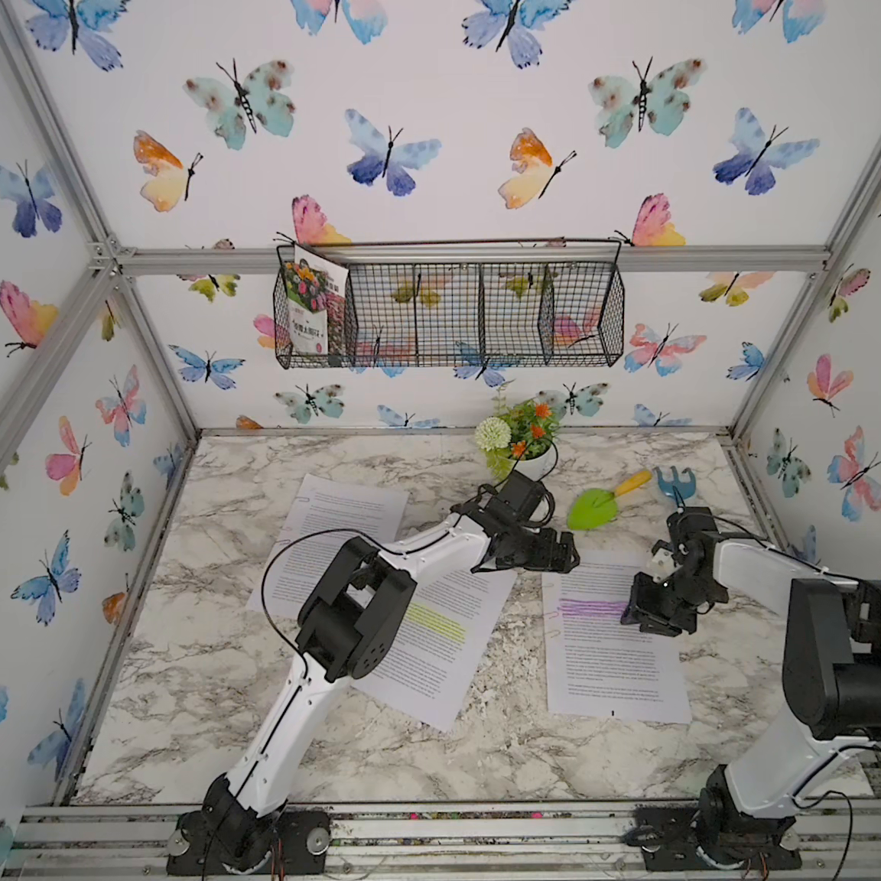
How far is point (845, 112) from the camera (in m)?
0.81
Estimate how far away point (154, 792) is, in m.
0.80
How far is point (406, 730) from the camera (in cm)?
84.9
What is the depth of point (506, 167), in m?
0.86
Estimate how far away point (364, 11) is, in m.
0.72
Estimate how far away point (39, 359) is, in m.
0.78
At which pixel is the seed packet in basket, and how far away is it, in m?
(312, 284), 0.896 m
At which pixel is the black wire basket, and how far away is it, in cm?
(517, 301), 100.8 cm
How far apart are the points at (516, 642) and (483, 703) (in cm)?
11.4
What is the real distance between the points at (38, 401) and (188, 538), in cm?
38.3
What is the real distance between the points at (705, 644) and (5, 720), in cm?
101.4
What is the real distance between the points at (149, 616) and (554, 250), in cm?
91.7
